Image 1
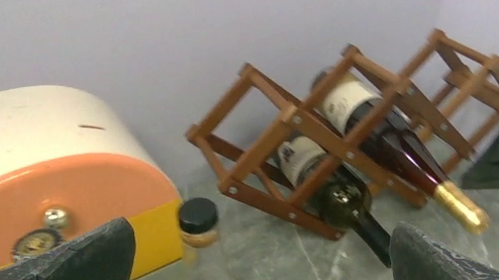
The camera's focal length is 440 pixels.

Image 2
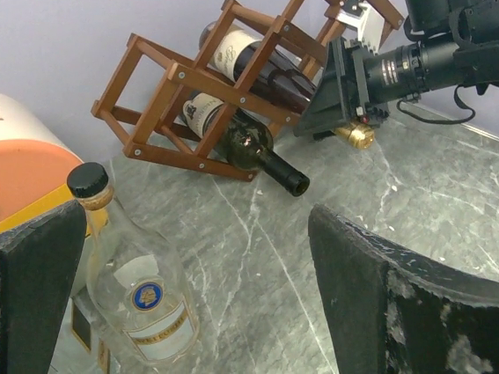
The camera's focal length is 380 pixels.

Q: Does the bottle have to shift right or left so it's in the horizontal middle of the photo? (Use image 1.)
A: Left
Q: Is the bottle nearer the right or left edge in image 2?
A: Left
